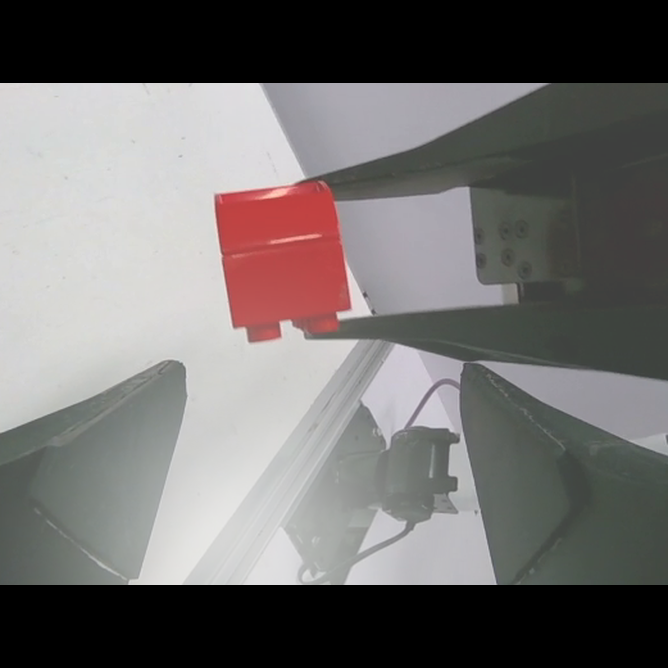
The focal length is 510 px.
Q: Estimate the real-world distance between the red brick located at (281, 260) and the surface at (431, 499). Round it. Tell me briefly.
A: That's roughly 41 cm.
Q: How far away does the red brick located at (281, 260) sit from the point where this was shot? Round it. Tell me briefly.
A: 13 cm from the camera.
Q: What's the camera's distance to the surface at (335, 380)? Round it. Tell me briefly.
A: The surface at (335, 380) sits about 63 cm away.
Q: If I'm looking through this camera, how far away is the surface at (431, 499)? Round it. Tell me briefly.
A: The camera is 49 cm from the surface at (431, 499).
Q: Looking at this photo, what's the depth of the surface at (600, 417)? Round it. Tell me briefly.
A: Roughly 73 cm.
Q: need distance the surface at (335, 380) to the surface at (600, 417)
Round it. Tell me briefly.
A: About 40 cm apart.
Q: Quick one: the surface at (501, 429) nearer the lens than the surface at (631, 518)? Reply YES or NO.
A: NO
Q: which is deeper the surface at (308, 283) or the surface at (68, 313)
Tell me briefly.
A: The surface at (68, 313), by depth.
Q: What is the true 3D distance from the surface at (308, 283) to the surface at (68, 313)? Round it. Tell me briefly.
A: My estimate is 30 cm.
